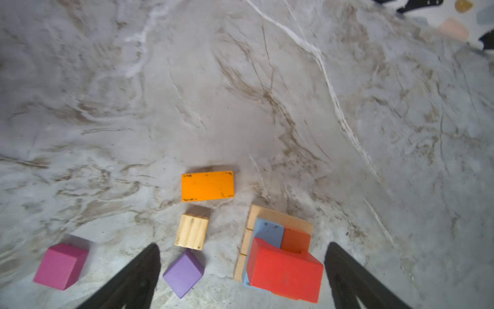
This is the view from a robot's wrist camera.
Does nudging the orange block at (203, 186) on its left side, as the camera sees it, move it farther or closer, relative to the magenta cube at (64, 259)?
farther
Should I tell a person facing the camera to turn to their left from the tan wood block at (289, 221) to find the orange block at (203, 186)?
no
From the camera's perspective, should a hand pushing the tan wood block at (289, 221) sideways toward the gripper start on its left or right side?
right
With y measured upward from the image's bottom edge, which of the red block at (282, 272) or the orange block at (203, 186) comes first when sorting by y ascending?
the red block
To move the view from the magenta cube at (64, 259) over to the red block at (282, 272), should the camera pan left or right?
right
